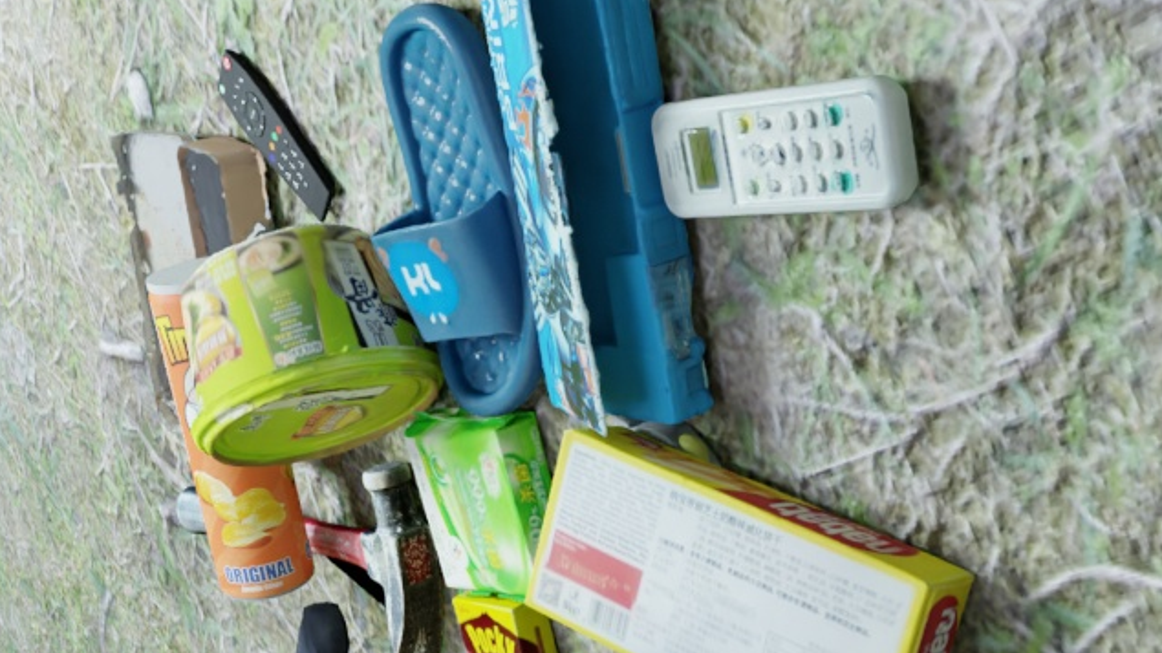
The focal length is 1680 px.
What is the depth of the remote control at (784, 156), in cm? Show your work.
Opposite edges: (657, 168), (913, 134)
Actual span across the line of sight ~ 10.4 cm
Span in the image = sqrt((913 - 657)**2 + (168 - 134)**2) = 258 px
Distance = focal length * actual span / span in the image = 1680 * 10.4 / 258 = 67.7 cm
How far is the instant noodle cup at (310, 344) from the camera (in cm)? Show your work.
Opposite edges: (185, 376), (442, 376)
Actual span across the line of sight ~ 14.5 cm
Span in the image = 442 - 185 = 257 px
Distance = focal length * actual span / span in the image = 1680 * 14.5 / 257 = 94.8 cm
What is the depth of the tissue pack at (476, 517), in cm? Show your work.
Opposite edges: (462, 411), (510, 599)
Actual span across the line of sight ~ 10.9 cm
Span in the image = sqrt((510 - 462)**2 + (599 - 411)**2) = 194 px
Distance = focal length * actual span / span in the image = 1680 * 10.9 / 194 = 94.4 cm
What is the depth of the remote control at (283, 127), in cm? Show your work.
Opposite edges: (220, 60), (332, 209)
Actual span across the line of sight ~ 11.3 cm
Span in the image = sqrt((332 - 220)**2 + (209 - 60)**2) = 186 px
Distance = focal length * actual span / span in the image = 1680 * 11.3 / 186 = 102.1 cm
